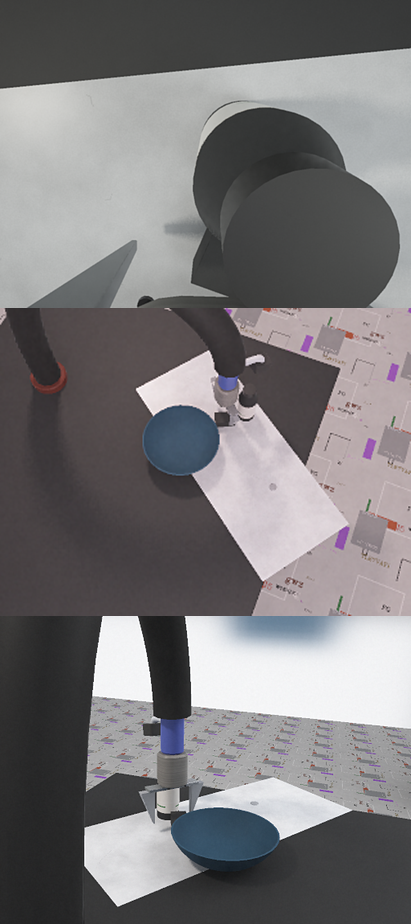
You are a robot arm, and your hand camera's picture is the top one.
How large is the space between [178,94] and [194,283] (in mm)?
102

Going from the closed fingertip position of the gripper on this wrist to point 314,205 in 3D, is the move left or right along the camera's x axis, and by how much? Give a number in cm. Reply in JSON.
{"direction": "right", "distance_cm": 1.7}

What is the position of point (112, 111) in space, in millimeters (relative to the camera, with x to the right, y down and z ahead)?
(-51, -23, 161)

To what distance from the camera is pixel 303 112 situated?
159 mm

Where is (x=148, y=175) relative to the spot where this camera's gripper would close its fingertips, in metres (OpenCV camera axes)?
(-0.034, -0.037, 0.013)

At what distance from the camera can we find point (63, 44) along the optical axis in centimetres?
15.4

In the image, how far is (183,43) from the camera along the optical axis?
15.3 centimetres

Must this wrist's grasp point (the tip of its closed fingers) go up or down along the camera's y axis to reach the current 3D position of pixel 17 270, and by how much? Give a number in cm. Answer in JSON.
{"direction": "down", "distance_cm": 2.4}

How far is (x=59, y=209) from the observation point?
17.3cm

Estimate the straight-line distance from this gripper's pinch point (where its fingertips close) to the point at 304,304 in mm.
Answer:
107

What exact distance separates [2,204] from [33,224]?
0.070 ft

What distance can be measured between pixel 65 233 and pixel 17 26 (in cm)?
11.8

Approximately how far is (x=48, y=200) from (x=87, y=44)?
93 millimetres

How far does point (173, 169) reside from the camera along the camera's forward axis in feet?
0.548

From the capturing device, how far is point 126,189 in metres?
0.170

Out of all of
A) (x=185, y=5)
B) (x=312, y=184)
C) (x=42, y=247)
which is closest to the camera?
(x=312, y=184)

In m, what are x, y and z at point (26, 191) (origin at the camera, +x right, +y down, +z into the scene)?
(-0.105, 0.022, 0.171)

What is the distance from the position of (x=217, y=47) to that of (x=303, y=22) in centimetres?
4.6

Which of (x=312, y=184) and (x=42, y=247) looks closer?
(x=312, y=184)

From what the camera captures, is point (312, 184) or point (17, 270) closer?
point (312, 184)

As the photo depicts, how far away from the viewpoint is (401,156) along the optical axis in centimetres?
16.4

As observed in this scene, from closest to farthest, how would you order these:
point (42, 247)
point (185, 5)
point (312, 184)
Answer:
1. point (312, 184)
2. point (185, 5)
3. point (42, 247)

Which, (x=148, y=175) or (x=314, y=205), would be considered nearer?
(x=314, y=205)

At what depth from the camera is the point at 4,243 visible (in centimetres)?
17.9

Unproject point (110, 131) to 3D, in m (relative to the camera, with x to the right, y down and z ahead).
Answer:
(-0.053, -0.012, 0.163)

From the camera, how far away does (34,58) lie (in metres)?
0.156
